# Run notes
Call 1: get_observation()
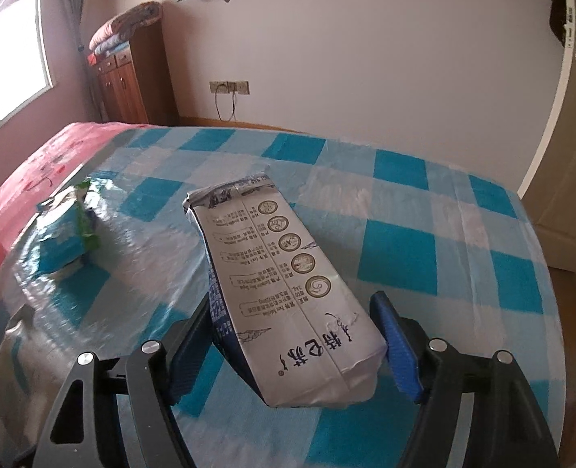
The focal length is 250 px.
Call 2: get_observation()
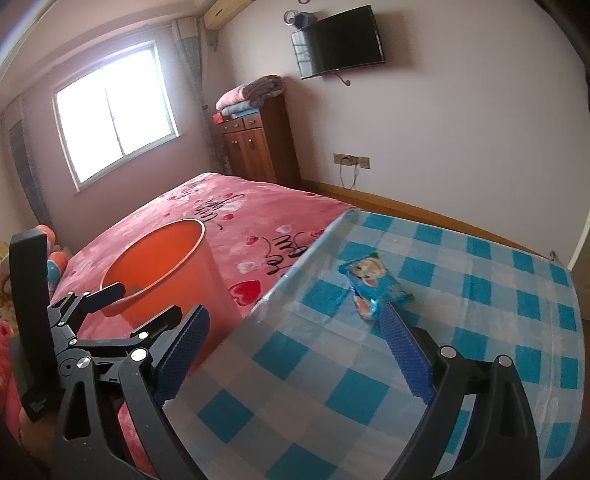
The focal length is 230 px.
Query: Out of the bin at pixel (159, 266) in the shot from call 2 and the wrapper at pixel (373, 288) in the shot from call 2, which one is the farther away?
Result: The bin, it's more distant.
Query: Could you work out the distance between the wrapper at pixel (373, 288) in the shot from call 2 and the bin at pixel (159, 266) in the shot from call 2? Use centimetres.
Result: About 38.9 cm apart.
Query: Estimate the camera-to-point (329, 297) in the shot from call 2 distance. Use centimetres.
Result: Roughly 33.2 cm.
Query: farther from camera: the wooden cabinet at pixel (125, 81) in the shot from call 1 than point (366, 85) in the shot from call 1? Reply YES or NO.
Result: YES.
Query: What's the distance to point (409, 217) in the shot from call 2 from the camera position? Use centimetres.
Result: It's about 149.6 cm away.
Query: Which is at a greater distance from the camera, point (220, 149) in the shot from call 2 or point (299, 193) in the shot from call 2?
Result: That's point (220, 149) in the shot from call 2.
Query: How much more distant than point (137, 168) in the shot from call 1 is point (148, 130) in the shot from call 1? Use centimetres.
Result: It's 7.6 cm farther away.
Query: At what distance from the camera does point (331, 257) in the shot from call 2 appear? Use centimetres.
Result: The camera is 39.9 cm from point (331, 257) in the shot from call 2.
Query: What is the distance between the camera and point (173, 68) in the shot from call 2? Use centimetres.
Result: Looks like 177.1 cm.
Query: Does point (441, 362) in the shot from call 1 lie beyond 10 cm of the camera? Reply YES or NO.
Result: NO.
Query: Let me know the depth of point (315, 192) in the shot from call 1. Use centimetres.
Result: Close to 20.5 cm.
